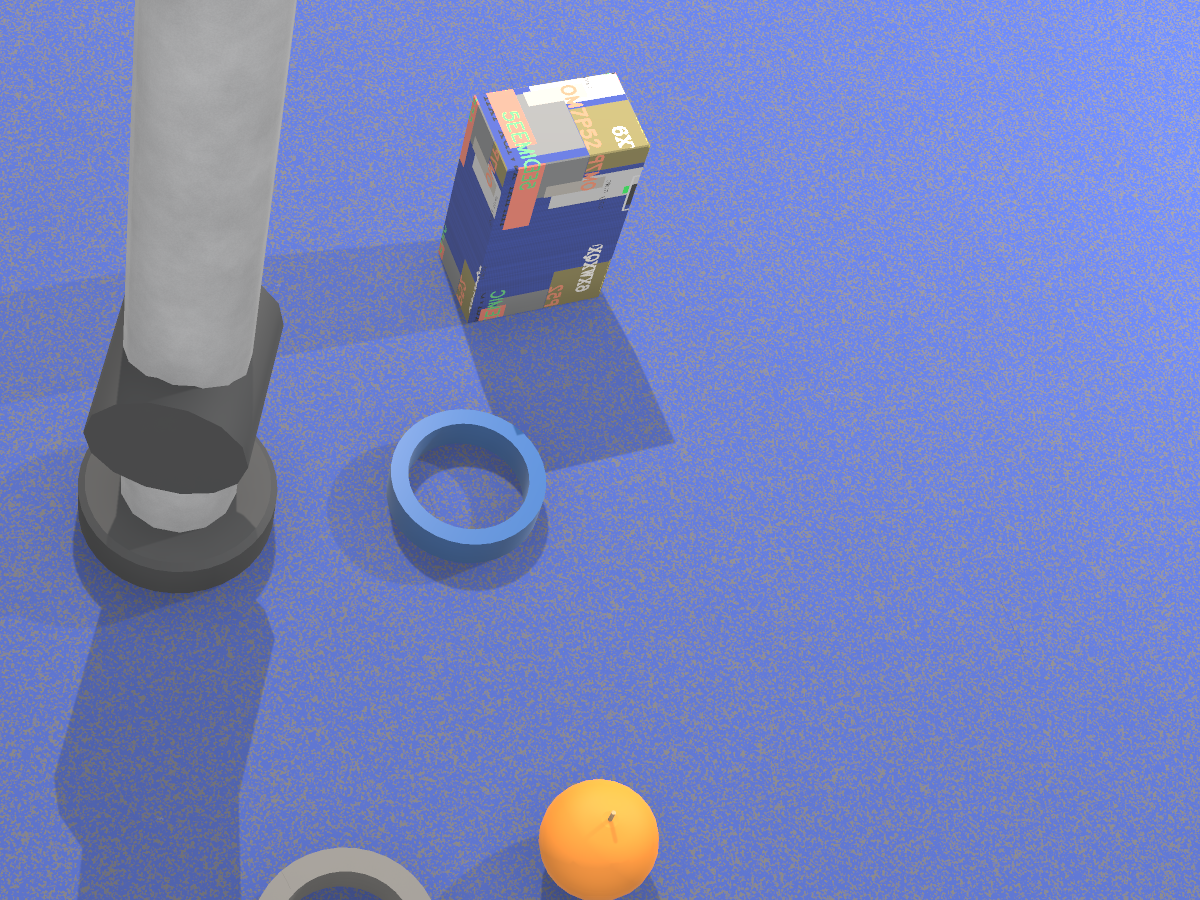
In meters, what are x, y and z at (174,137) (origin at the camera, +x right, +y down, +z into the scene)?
(-0.191, -0.140, 0.964)

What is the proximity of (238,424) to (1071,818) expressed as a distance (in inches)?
22.31

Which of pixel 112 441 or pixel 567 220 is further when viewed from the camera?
pixel 567 220

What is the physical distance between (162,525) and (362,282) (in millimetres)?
248

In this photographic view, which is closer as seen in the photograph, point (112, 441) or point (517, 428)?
point (112, 441)

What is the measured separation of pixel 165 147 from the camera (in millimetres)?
972

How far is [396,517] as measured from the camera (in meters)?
1.331

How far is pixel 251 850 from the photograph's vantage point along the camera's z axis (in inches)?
47.58

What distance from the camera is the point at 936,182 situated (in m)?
1.573

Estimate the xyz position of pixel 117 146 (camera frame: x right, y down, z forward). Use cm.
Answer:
(-32.4, -20.3, 144.3)

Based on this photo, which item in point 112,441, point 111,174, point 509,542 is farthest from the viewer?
point 111,174

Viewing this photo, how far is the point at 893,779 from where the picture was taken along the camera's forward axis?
131.2cm

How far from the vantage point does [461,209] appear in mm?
1385

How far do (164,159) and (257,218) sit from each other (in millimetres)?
68

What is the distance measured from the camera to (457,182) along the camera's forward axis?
1.380 meters

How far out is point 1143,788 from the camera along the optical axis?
134.4 cm

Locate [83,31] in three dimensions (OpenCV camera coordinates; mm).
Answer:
(-357, -289, 1488)

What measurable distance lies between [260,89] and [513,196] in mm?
382

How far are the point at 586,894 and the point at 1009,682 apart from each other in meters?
0.330

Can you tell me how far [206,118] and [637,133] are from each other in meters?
0.427

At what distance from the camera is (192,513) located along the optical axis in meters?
1.249

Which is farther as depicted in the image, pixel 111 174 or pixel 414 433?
pixel 111 174

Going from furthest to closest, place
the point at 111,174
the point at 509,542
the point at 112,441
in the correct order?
the point at 111,174 → the point at 509,542 → the point at 112,441
